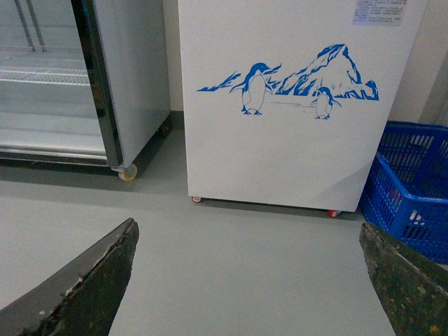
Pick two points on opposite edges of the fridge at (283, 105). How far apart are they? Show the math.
Actual size ~ 49.6 cm
Edges: (184, 105), (391, 105)
Apparent size = 391 - 184 = 207 px
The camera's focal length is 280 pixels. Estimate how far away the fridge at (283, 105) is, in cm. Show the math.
Distance from the camera = focal length * actual size / apparent size = 280 * 49.6 / 207 = 67.1 cm
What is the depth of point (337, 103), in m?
0.659
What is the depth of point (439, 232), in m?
0.674
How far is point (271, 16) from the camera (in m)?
0.590
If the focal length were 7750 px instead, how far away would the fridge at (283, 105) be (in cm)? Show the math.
Distance from the camera = focal length * actual size / apparent size = 7750 * 49.6 / 207 = 1857.0 cm
